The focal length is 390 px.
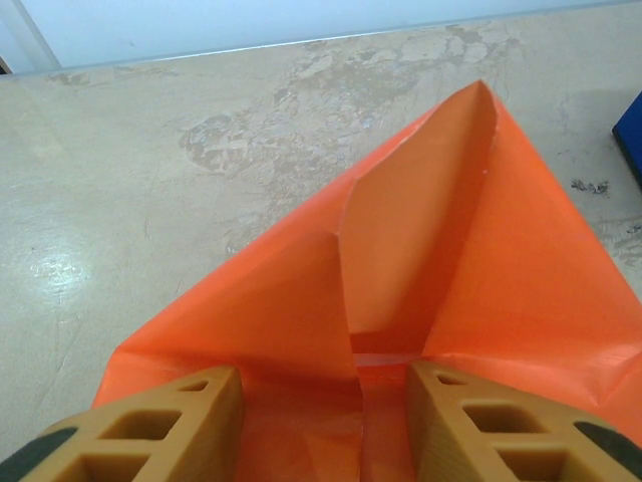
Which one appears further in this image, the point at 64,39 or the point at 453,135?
the point at 64,39

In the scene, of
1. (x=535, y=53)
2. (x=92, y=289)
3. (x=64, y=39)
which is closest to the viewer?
(x=92, y=289)

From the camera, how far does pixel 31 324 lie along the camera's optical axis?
268 millimetres

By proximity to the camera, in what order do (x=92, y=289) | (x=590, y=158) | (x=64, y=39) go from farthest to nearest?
1. (x=64, y=39)
2. (x=590, y=158)
3. (x=92, y=289)

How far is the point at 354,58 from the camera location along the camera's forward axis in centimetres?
43.4

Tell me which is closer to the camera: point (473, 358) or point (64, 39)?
point (473, 358)

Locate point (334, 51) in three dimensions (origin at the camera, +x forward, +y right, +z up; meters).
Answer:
(0.444, 0.020, 0.213)

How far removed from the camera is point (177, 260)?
29.4 centimetres

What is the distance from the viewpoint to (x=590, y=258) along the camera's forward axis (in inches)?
2.98

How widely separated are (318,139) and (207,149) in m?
0.10

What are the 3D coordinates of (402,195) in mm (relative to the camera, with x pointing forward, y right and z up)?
(67, 15, 7)

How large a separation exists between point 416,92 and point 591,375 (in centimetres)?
35.8

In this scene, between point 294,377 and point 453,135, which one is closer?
point 453,135

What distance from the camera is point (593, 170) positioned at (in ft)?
1.08

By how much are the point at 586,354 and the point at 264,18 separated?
534 mm

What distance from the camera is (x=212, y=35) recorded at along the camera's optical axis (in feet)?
1.68

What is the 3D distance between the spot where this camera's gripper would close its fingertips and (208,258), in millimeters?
217

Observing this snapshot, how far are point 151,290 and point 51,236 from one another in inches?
4.19

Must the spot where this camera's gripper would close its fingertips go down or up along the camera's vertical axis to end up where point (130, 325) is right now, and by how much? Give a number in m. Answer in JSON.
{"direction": "down", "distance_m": 0.025}

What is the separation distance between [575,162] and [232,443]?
366mm

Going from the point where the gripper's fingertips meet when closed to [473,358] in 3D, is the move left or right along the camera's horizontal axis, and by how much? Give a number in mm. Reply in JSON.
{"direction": "right", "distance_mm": 36}

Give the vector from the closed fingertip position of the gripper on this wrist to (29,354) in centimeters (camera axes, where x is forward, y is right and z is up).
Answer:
(16.2, -19.1, -4.3)

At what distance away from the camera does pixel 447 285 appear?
0.08m

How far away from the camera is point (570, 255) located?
2.94 inches

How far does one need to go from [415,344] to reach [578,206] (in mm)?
293

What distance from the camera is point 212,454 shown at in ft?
0.23

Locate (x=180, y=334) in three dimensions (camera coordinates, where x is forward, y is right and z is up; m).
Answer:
(0.082, -0.029, -0.020)
